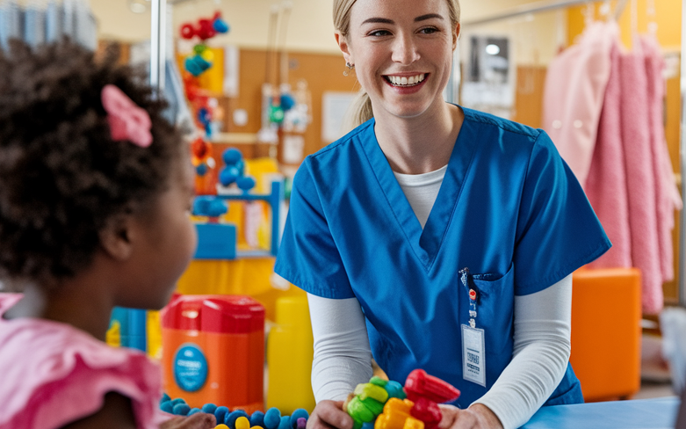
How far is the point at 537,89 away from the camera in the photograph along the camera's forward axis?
4.62 m

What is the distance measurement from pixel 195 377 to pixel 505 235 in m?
1.42

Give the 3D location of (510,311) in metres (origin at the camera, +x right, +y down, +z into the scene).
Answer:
(0.26, 0.15, 1.38)

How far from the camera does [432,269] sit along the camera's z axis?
1373 millimetres

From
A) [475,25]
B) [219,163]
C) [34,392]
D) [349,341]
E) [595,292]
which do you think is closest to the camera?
[34,392]

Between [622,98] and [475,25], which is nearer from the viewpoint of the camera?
[622,98]

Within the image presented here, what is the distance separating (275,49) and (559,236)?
5.43 meters

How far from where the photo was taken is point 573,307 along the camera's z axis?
3.11 meters

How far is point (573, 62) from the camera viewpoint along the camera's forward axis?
3655 millimetres

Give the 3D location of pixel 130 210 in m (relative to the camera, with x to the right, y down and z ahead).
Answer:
(-0.19, 0.00, 0.83)

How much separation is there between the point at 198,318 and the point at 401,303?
1.27m

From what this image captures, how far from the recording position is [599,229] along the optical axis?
4.56 feet

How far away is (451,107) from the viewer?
1.52 meters

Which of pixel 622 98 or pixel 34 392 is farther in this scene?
pixel 622 98

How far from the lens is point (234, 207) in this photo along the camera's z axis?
4.30 meters

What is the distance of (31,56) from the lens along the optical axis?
33.1 inches

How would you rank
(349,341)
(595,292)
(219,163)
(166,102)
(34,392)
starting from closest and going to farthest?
(34,392) < (166,102) < (349,341) < (595,292) < (219,163)

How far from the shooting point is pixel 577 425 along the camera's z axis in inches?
45.9

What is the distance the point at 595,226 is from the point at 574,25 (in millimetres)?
5522

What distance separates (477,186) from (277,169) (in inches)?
149

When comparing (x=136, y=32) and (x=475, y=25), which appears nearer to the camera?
(x=475, y=25)

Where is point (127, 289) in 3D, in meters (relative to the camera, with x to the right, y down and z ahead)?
(-0.20, 0.07, 0.86)

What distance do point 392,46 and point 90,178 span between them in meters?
0.74
